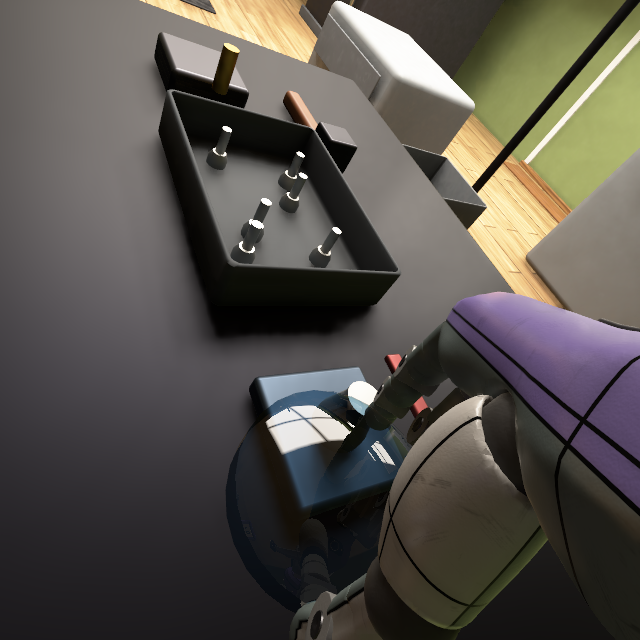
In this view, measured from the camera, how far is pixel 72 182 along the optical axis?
1.469 feet

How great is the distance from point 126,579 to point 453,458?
0.27 meters

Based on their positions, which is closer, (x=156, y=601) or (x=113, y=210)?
(x=156, y=601)

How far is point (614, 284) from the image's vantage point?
2.51 metres

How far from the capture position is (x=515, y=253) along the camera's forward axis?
2.98m

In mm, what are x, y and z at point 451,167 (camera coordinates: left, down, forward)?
(-589, -683, 1951)

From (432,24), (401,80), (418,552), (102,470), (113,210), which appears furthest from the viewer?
(432,24)

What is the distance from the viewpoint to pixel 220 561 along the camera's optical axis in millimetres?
293

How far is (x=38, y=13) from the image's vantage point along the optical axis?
62.2 cm

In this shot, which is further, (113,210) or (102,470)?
(113,210)

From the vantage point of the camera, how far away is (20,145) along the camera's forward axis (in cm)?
44.7

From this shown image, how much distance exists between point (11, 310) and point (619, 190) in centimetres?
297.9

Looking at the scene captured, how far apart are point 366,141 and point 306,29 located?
4005mm

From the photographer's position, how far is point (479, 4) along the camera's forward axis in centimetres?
395.5

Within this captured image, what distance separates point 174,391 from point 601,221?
9.496 feet

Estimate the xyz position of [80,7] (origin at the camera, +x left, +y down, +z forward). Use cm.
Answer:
(37.9, -49.5, 69.0)

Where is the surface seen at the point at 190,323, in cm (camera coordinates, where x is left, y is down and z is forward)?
(12.0, 0.3, 40.4)

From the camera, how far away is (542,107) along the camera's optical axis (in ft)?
6.15

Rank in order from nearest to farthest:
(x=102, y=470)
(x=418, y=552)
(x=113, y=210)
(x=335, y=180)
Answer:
(x=418, y=552) → (x=102, y=470) → (x=113, y=210) → (x=335, y=180)

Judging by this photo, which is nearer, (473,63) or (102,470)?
(102,470)

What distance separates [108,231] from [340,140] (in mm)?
394

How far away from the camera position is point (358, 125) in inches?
36.22

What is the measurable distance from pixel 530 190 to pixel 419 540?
461.8 centimetres
